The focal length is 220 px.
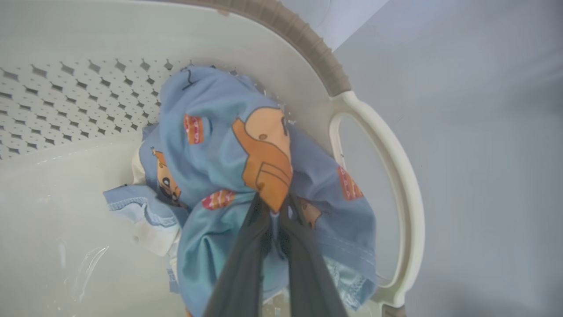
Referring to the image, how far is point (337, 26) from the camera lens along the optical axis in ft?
1.111

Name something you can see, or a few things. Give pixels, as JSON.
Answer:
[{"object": "handle", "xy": [396, 154]}, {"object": "clothes", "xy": [220, 132]}]

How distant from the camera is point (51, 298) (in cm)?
17.5

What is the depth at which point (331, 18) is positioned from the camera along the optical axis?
0.335 metres
